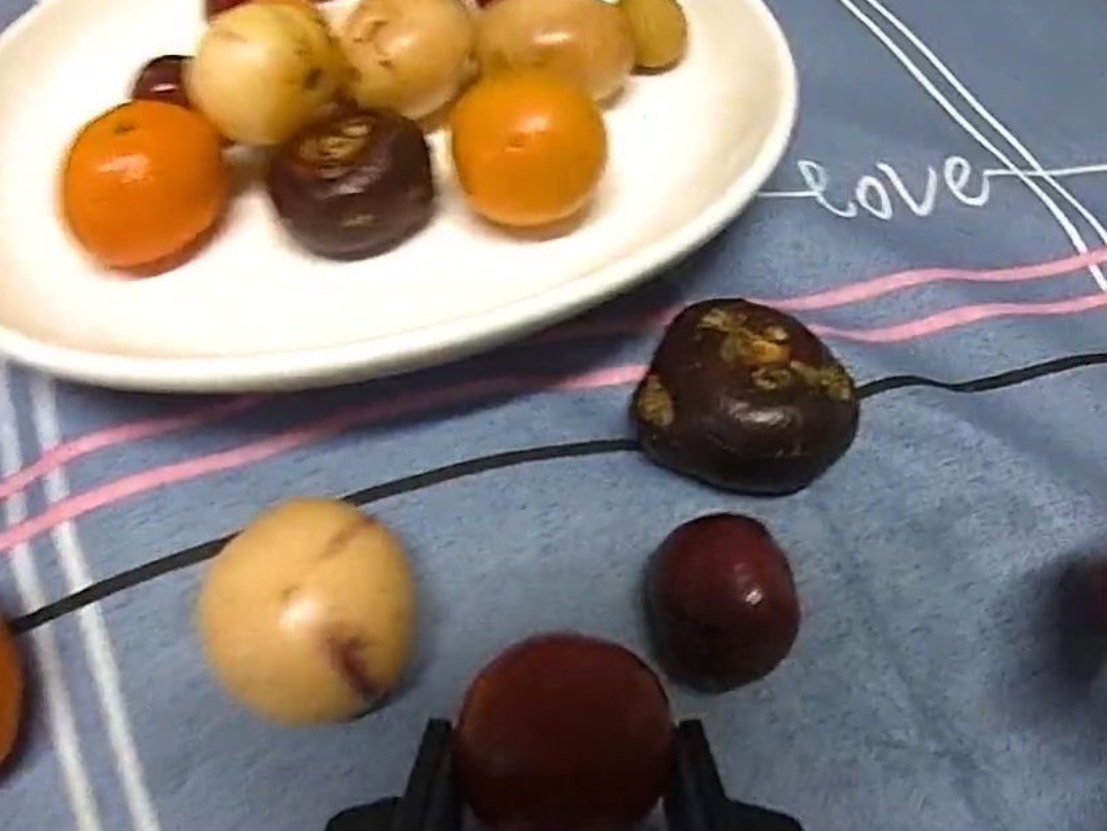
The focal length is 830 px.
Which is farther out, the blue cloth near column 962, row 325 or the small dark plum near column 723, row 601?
The blue cloth
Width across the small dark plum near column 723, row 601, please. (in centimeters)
2.9 centimeters
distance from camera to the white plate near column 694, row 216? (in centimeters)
16.0 centimeters
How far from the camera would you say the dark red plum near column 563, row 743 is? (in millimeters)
104 millimeters
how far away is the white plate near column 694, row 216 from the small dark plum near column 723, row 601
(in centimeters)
7.9 centimeters
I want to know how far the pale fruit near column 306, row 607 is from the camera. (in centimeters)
13.0 centimeters
